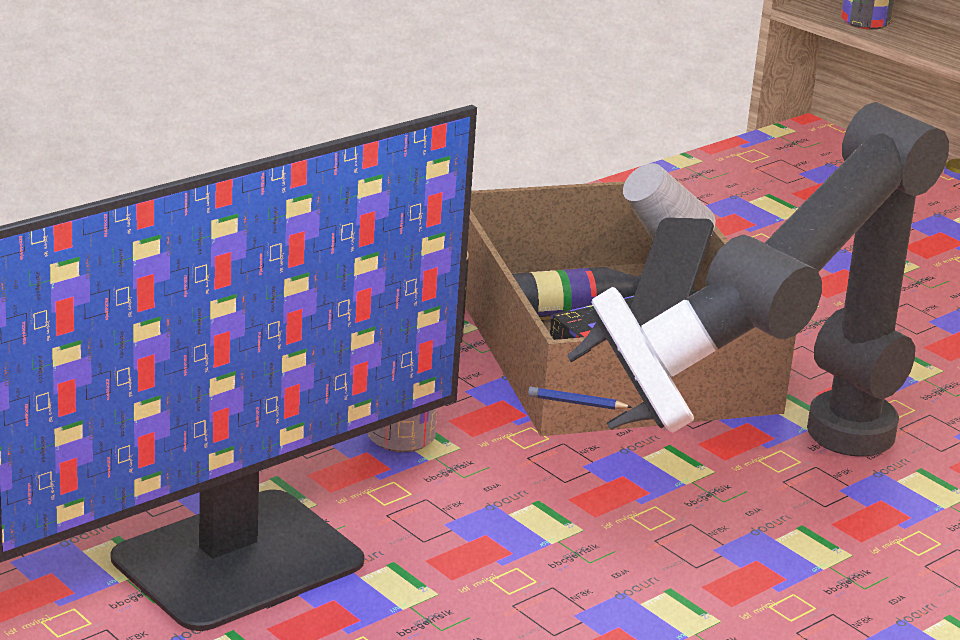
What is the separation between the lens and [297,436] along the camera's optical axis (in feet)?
7.52

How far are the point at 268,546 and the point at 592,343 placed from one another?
395mm

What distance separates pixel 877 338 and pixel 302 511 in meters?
0.67

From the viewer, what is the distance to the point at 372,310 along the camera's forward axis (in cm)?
228.6

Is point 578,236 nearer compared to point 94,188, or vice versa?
point 578,236

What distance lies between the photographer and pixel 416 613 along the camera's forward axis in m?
2.26

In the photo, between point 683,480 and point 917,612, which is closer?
point 917,612

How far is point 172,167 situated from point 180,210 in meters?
3.14

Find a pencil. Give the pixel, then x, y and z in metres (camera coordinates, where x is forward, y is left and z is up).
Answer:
(576,398), at (2.254, -0.096, -0.078)

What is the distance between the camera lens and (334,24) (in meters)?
6.04

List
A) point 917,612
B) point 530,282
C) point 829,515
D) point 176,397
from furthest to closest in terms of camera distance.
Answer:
point 530,282 > point 829,515 > point 917,612 > point 176,397

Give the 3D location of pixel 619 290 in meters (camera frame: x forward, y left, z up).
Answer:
(2.806, -0.173, 0.036)

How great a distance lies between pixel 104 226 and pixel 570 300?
885 mm

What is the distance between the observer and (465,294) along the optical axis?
2718mm

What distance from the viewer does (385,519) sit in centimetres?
240.2

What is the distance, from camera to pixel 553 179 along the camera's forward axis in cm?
525.3

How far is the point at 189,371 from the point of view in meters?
2.16

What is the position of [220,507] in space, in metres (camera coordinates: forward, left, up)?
(2.276, 0.260, -0.188)

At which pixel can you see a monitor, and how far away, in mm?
(229, 354), 2185 mm
